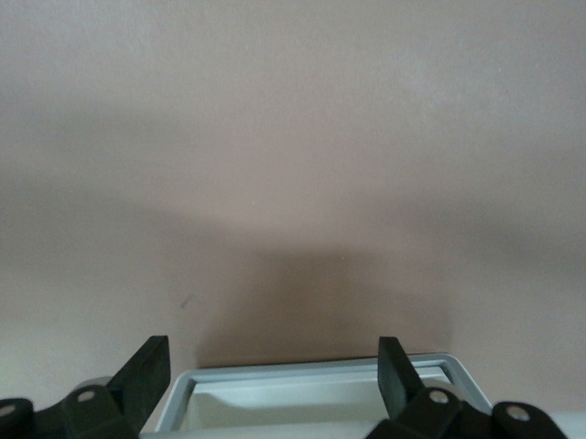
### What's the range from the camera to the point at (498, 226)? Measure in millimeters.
About 322 mm.

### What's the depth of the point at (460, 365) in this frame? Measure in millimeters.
Close to 346 mm.

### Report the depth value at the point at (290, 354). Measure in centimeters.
Roughly 36.6 cm.

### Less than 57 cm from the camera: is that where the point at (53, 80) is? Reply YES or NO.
YES

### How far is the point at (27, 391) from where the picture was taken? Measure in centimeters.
The camera is 37.9 cm from the point at (27, 391).

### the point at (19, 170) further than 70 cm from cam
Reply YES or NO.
NO

